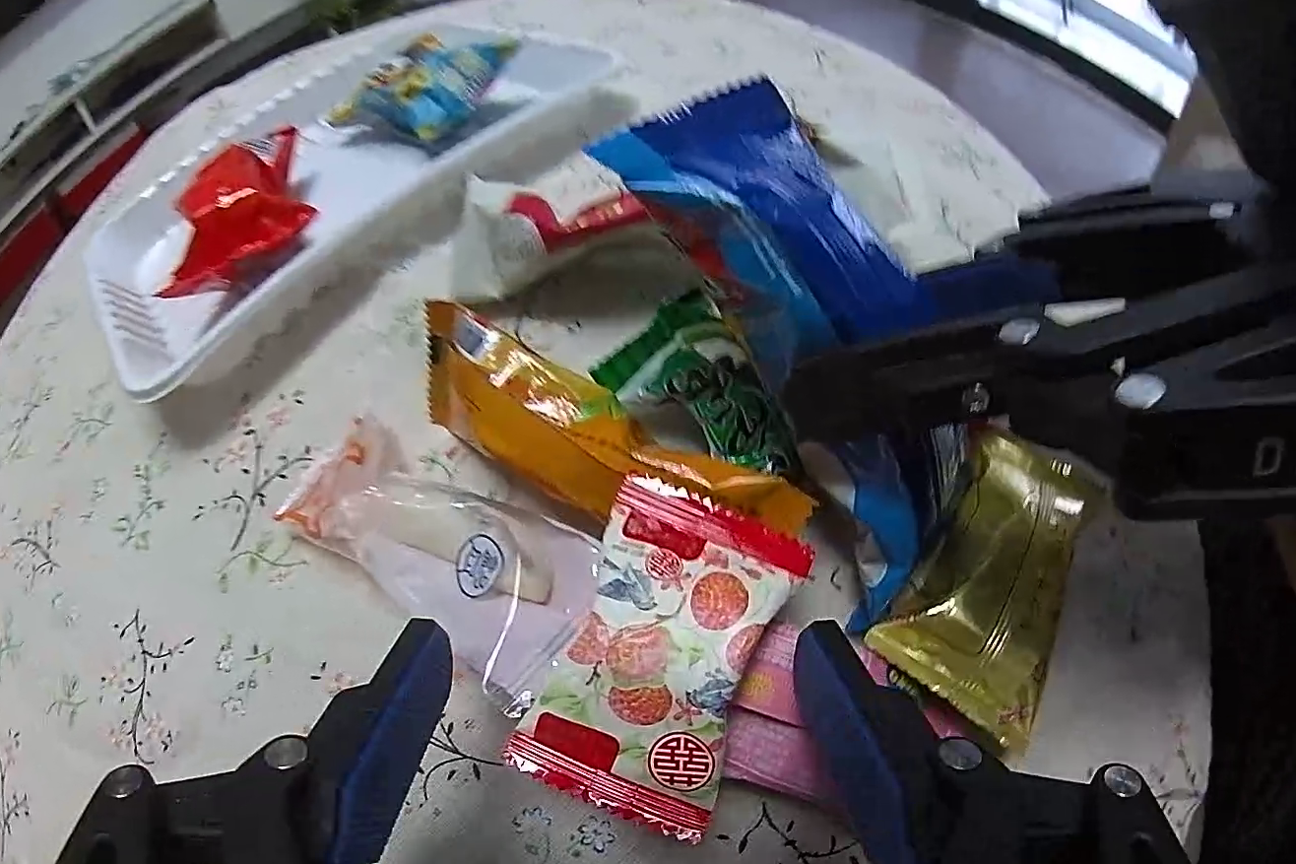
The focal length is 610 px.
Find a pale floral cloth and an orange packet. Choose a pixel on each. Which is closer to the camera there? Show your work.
Pale floral cloth: pixel (123, 600), depth ≈ 16.7 cm
Orange packet: pixel (522, 409), depth ≈ 14.6 cm
Comparison: 14.6 < 16.7
Answer: orange packet
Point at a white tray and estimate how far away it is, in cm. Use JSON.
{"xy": [357, 177], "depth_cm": 28.6}
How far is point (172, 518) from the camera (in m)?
0.182
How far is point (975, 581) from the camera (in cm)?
12.8
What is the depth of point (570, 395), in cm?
14.5
